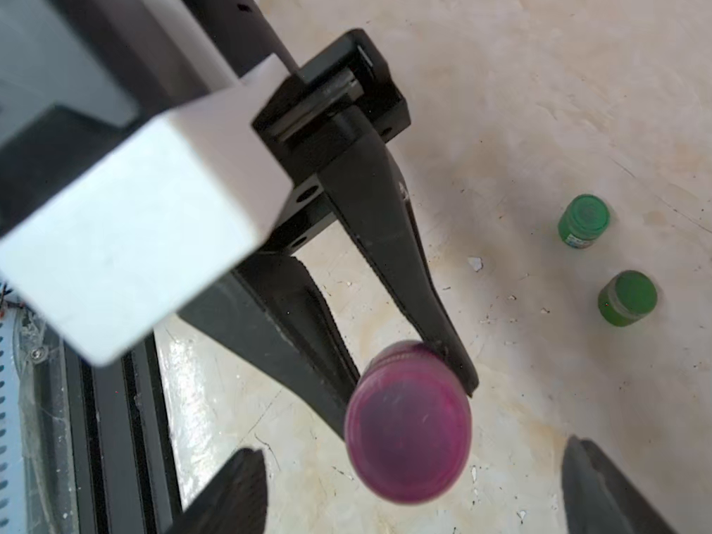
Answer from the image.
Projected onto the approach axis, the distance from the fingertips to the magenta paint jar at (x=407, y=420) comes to 23mm.
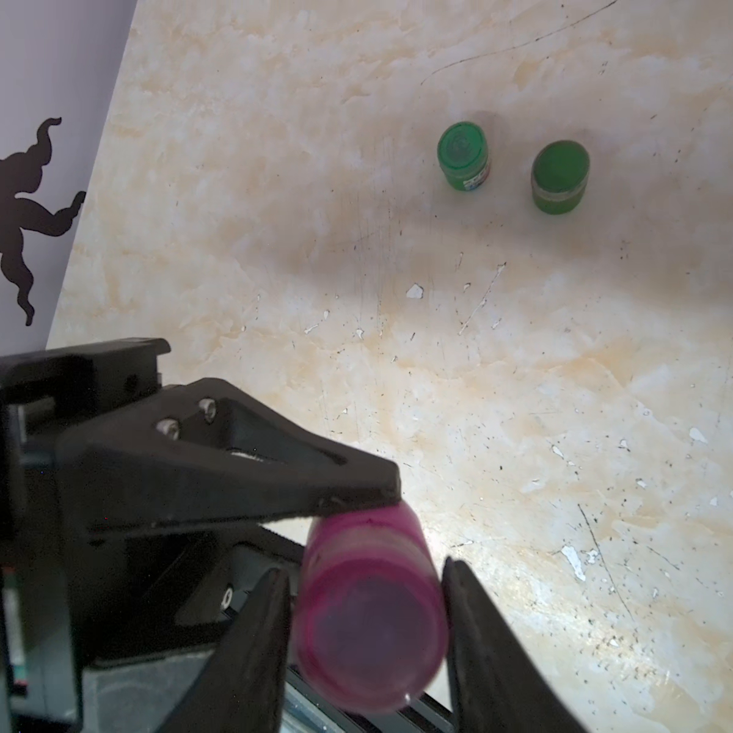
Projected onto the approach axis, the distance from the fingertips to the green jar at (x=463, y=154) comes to 247mm.
